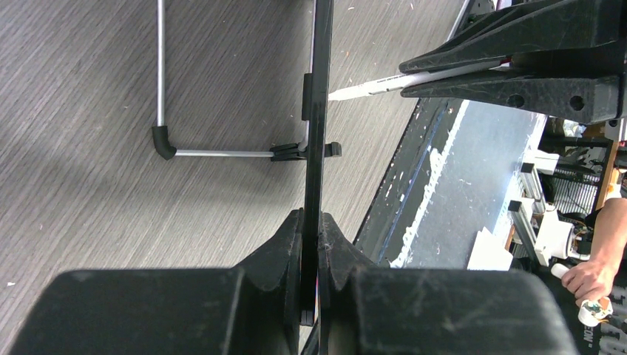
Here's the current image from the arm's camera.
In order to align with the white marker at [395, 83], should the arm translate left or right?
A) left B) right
B
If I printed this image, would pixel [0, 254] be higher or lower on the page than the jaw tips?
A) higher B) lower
B
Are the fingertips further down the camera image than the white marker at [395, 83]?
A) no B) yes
B
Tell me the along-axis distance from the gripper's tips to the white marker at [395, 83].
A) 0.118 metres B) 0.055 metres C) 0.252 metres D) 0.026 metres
A
